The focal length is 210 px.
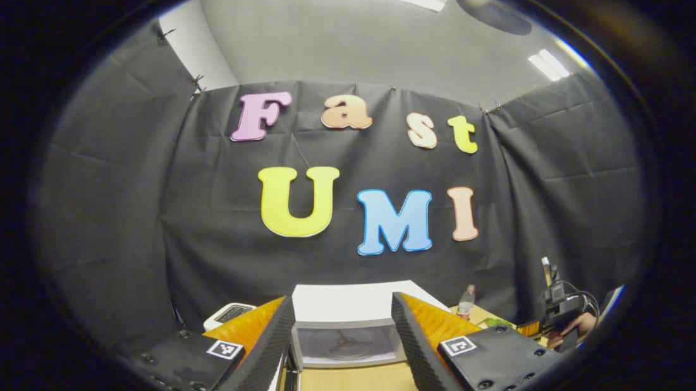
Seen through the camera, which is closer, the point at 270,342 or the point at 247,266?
the point at 270,342

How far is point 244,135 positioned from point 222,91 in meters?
0.436

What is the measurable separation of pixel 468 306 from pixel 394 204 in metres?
0.605

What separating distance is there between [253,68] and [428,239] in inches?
105.47

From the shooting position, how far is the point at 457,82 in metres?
1.844

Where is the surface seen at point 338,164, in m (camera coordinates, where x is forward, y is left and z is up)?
(0.897, 0.042, 0.159)

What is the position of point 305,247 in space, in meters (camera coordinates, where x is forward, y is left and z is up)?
(0.785, 0.175, -0.242)

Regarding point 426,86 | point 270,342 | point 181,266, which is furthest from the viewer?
point 426,86

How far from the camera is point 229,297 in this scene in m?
0.656

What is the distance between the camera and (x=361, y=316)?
1.366 ft

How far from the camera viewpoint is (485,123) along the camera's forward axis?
1106 mm

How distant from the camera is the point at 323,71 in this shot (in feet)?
6.490

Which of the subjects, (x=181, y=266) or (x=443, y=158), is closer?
(x=181, y=266)

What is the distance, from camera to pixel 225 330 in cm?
7.4

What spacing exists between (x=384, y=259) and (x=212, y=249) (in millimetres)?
757

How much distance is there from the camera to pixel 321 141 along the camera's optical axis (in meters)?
0.905

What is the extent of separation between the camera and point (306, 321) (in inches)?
14.86

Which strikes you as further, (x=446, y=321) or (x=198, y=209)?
(x=198, y=209)

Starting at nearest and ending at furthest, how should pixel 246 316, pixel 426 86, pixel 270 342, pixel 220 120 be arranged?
pixel 270 342 < pixel 246 316 < pixel 220 120 < pixel 426 86

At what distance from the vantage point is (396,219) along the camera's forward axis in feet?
2.914

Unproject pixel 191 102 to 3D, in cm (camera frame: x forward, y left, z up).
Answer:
(79.1, 89.5, 64.3)

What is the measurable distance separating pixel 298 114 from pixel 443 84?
2.077 m

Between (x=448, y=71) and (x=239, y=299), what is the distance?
2.928m
